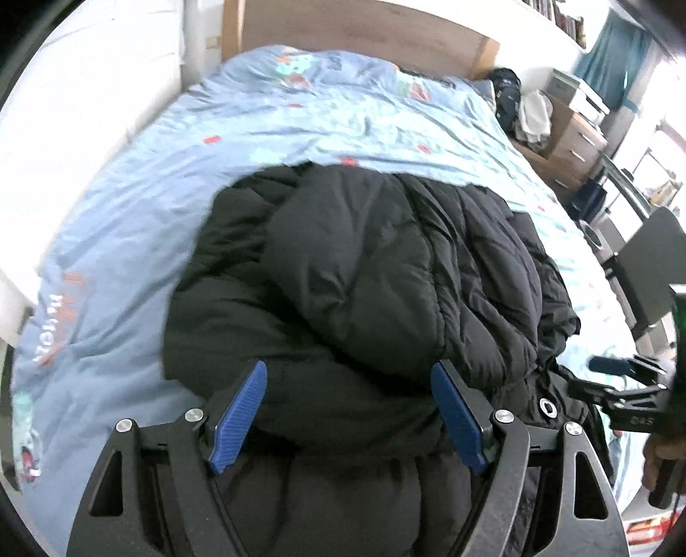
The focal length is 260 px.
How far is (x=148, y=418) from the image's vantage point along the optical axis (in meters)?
0.186

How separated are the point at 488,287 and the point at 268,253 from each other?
0.690 feet

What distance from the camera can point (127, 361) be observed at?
0.706 feet

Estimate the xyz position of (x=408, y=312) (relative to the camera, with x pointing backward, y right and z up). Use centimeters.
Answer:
(-17.5, 4.3, -1.4)

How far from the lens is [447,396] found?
88mm

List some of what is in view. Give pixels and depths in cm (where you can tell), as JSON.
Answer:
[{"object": "dark chair", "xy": [651, 266]}, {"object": "black puffer jacket", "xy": [368, 274], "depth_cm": 19.7}, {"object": "blue patterned bed cover", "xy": [299, 115], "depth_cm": 58.0}, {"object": "wooden headboard", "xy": [365, 34]}]

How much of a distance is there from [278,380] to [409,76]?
1.285 metres

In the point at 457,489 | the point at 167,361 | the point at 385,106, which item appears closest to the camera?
the point at 457,489

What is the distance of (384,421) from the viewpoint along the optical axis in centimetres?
16.0

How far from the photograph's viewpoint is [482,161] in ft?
2.002

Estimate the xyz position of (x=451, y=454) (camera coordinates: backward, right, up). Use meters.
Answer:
(-0.171, 0.086, -0.133)

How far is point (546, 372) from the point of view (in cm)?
23.7

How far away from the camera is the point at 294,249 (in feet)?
0.671

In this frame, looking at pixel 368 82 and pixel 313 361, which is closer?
pixel 313 361

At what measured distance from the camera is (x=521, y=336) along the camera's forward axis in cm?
19.4

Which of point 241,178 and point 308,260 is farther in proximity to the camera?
point 241,178

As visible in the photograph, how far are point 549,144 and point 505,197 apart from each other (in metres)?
1.249

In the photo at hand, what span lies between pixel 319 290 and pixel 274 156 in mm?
383
